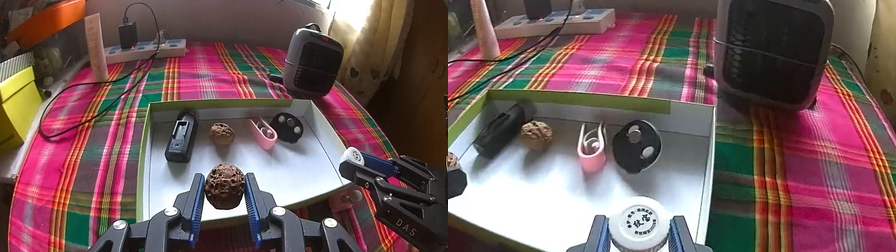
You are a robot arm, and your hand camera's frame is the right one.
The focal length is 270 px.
**How wide is the white-capped jar located at x=638, y=228, so I know how far to open the claw? Use cm. Tell me briefly.**
Best guess: 2.7 cm.

**How far is the white-capped jar located at x=638, y=228 from where the picture was taken? Use cm. Tell me briefly.**
Maybe 11.2 cm.

